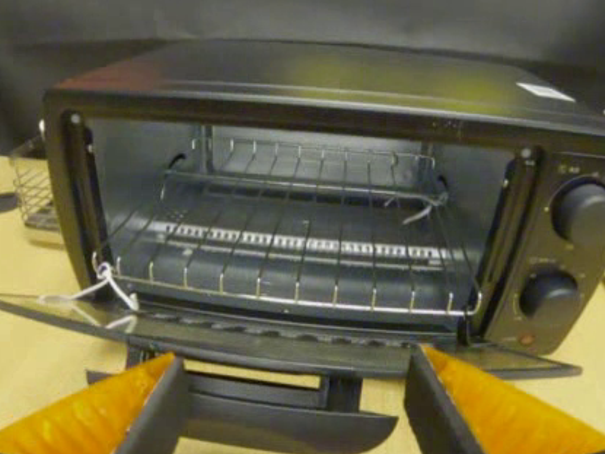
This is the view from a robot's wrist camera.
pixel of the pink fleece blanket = Not in view
